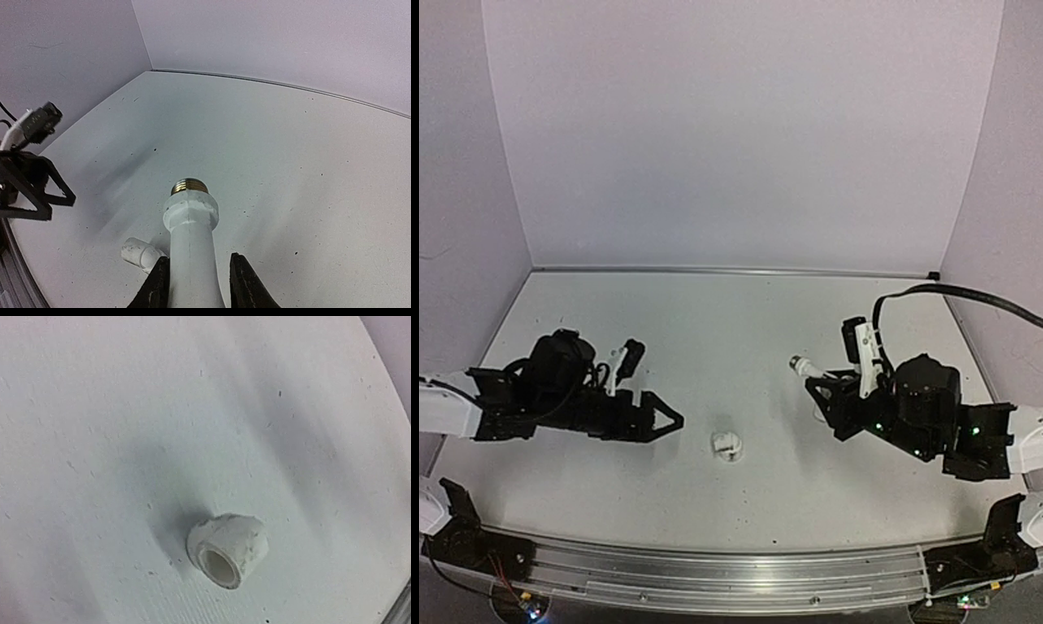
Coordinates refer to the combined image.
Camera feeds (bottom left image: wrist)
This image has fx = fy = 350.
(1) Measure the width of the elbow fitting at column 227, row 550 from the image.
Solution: 4 centimeters
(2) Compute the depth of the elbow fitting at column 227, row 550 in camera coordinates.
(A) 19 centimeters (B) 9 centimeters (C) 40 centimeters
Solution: (A)
